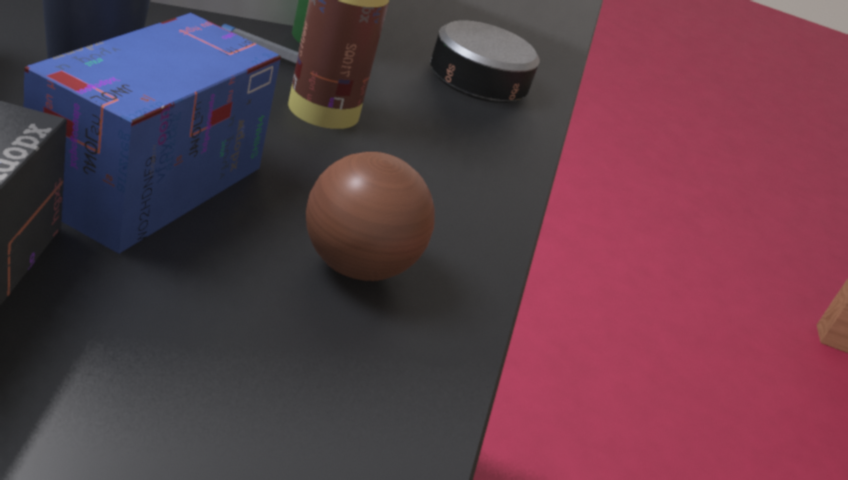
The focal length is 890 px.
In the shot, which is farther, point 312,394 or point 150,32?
point 150,32

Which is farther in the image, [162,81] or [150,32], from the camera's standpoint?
[150,32]

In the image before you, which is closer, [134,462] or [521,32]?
[134,462]

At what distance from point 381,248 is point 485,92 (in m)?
0.296

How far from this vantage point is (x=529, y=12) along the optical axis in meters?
0.920

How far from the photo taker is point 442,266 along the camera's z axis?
503 millimetres

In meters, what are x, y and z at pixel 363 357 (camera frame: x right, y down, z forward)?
(-0.029, 0.056, 0.424)

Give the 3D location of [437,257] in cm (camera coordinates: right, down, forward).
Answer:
(0.8, 1.0, 50.9)

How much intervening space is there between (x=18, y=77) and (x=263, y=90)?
0.555ft

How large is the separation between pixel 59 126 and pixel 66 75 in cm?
2.8

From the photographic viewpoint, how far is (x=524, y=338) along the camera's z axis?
71.21 inches

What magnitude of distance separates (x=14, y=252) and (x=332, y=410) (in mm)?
154

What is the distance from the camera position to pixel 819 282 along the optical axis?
92.30 inches

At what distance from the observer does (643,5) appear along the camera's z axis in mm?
4074

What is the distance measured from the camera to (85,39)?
53.7cm

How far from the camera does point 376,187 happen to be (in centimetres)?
43.3

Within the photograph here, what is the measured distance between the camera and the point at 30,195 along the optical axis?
15.27 inches
